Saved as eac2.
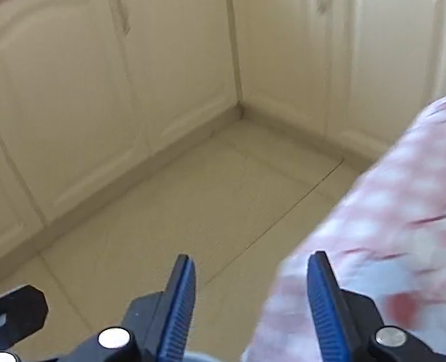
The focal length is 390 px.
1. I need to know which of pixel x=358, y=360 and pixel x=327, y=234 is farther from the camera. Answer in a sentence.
Between pixel x=327, y=234 and pixel x=358, y=360, the one that lies farther from the camera is pixel x=327, y=234.
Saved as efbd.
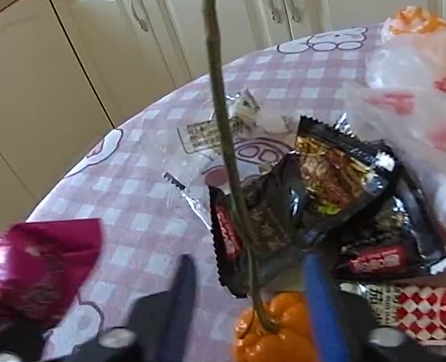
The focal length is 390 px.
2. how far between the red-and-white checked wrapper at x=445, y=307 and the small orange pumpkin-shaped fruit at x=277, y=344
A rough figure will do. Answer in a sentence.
In the real scene, the red-and-white checked wrapper at x=445, y=307 and the small orange pumpkin-shaped fruit at x=277, y=344 are separated by 67 mm, point to point.
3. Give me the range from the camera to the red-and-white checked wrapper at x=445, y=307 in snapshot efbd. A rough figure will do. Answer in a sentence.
The distance from the camera to the red-and-white checked wrapper at x=445, y=307 in snapshot efbd is 125 mm.
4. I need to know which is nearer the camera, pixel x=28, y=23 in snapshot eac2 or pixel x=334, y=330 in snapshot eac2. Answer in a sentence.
Between pixel x=28, y=23 in snapshot eac2 and pixel x=334, y=330 in snapshot eac2, the lens is nearest to pixel x=334, y=330 in snapshot eac2.
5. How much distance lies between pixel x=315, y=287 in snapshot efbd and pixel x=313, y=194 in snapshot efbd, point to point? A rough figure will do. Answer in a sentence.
The distance of pixel x=315, y=287 in snapshot efbd from pixel x=313, y=194 in snapshot efbd is about 72 mm.
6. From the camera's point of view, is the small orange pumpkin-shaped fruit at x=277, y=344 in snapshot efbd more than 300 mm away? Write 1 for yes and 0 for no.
0
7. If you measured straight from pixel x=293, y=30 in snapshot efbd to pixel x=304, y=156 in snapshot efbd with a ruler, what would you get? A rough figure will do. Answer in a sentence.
The actual distance between pixel x=293, y=30 in snapshot efbd and pixel x=304, y=156 in snapshot efbd is close to 726 mm.
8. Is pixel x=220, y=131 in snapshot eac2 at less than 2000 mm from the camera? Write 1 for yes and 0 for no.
1
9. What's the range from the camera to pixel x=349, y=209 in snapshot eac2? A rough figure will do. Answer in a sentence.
The z-distance from the camera to pixel x=349, y=209 in snapshot eac2 is 219 mm.
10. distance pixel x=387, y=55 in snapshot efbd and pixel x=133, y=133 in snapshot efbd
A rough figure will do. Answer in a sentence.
In the real scene, pixel x=387, y=55 in snapshot efbd and pixel x=133, y=133 in snapshot efbd are separated by 192 mm, point to point.
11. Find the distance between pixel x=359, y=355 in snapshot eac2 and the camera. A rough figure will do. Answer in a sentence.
Pixel x=359, y=355 in snapshot eac2 sits 74 mm from the camera.
